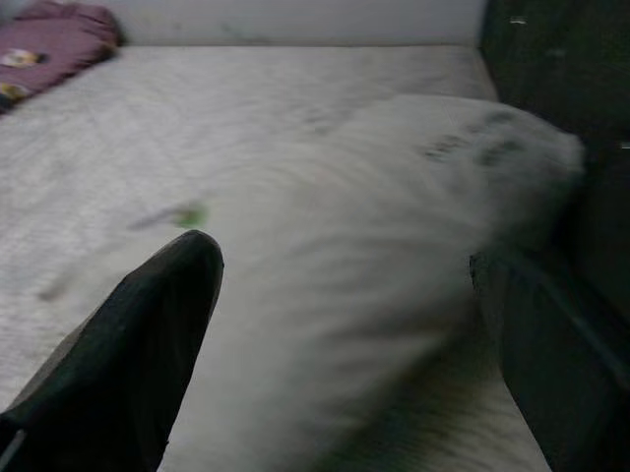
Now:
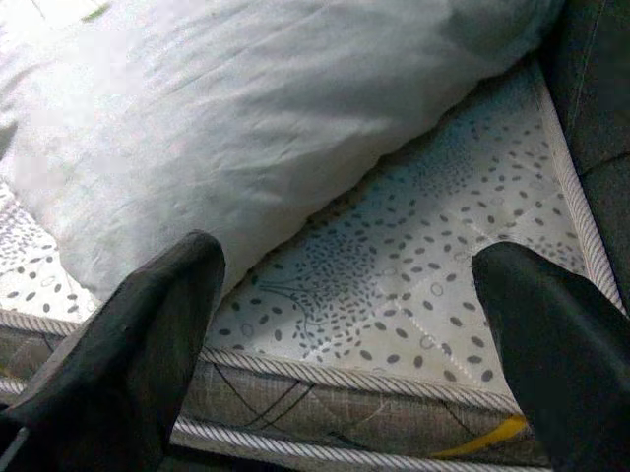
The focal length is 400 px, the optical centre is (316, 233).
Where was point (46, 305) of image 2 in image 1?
out of view
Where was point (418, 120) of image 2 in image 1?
[461, 319]
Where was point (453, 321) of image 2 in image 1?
out of view
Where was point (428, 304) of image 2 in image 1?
out of view
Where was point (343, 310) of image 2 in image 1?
out of view
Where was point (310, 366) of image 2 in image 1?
out of view
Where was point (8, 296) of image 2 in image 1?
out of view
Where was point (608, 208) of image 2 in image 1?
out of view
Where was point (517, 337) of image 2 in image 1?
on the gripper
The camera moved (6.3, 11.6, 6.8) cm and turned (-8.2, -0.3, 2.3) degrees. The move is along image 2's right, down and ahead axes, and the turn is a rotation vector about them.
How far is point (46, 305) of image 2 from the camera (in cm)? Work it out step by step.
Match in image 1: out of view, so can't triangulate
Depth ≈ 31.1 cm
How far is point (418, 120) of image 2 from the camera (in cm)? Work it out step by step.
Match in image 1: (461, 319)
Lens distortion: small
With the camera's turn undone = (461, 319) rotated by (8.2, 0.3, -2.3) degrees = (463, 255)
Shift in y = 255 − 120 = 135 px
Pixels from centre = 255 − 233 = 22 px
Depth = (focal length × move down − pixels from centre × move ahead) ÷ shift = (400 × 11.6 − 22 × 6.8) ÷ 135 = (4640 − 149.6) ÷ 135 = 4490.4 ÷ 135 = 33.3 cm
